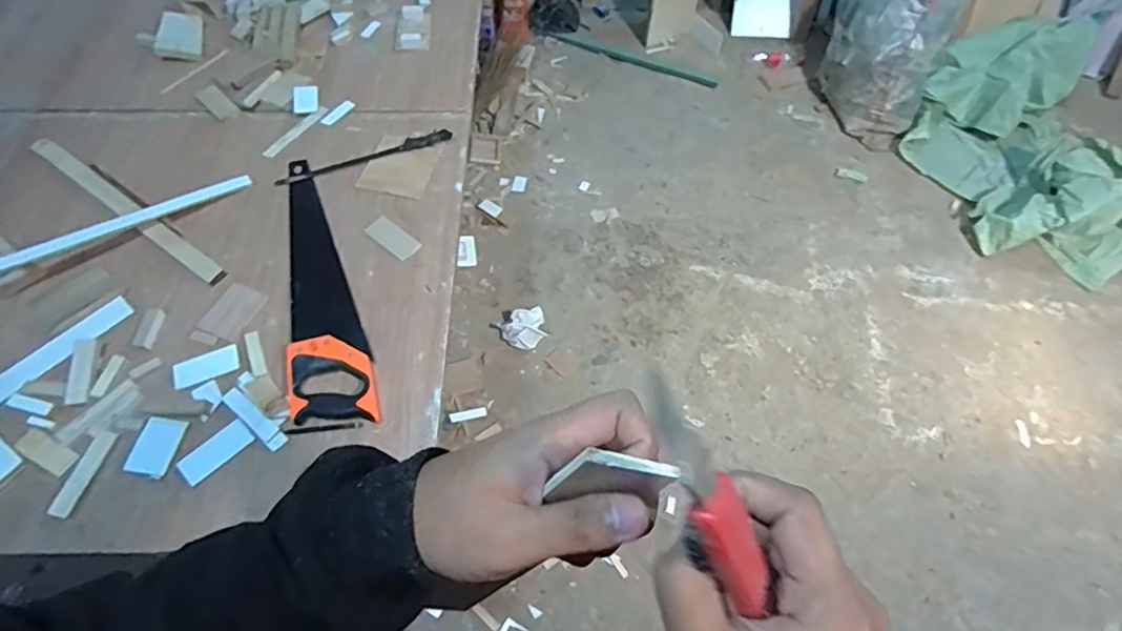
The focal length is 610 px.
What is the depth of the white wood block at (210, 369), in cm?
87.1
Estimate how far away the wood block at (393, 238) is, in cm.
99.5
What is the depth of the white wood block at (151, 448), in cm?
80.4
